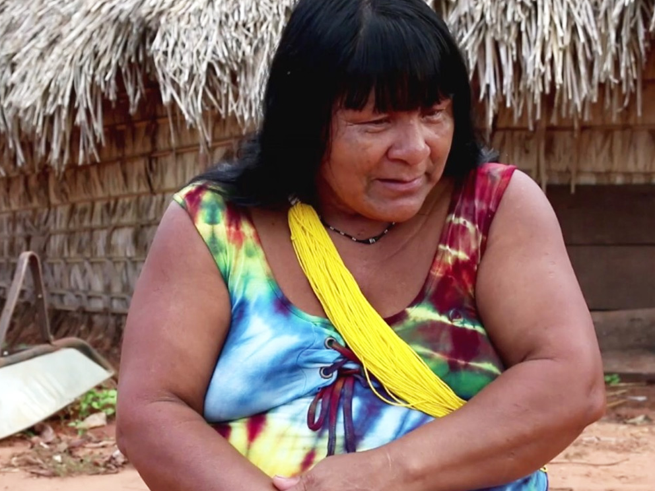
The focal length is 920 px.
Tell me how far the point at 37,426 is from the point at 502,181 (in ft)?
12.3

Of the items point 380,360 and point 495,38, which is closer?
point 380,360

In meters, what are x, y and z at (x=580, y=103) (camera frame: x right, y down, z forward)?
(1.31, -0.73, 4.75)

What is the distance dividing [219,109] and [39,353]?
1.75 metres

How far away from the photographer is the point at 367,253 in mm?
1890

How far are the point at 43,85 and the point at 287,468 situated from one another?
495 cm

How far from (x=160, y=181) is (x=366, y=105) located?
5181mm

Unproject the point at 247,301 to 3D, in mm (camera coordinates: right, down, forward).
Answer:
(-156, 110, 1796)

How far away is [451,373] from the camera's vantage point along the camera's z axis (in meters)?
1.78

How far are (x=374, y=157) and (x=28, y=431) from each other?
3698mm

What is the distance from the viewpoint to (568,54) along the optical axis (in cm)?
468

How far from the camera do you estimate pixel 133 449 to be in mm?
1736

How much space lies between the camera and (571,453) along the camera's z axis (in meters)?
4.13

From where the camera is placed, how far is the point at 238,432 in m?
1.78

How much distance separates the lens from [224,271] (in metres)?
1.81

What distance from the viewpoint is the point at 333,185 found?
184cm

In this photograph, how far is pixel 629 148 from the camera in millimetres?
5324

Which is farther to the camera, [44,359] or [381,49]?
[44,359]

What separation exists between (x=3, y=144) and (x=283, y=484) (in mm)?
6547

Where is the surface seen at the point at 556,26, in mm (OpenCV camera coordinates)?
(1148, -1098, 4605)
